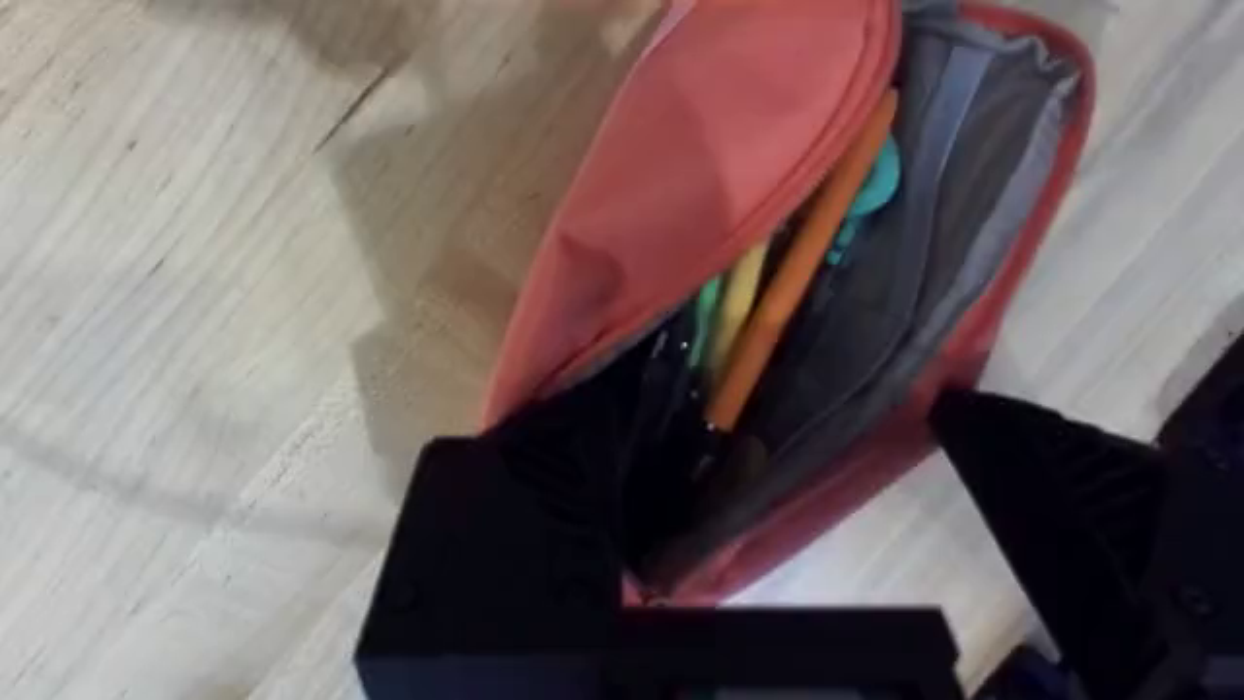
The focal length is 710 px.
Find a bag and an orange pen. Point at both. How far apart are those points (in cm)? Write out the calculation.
Bag: at (759, 84), depth ≈ 17.1 cm
Orange pen: at (813, 240), depth ≈ 21.1 cm
Gap in the image plane ≈ 3.9 cm
Depth gap = 21.1 − 17.1 = 4.0 cm
Straight-line distance = √(gap in the image plane² + depth gap²) = √(3.9² + 4.0²) = 5.6 cm
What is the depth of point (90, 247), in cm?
18.7
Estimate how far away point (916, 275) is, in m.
0.193
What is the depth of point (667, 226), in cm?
19.7
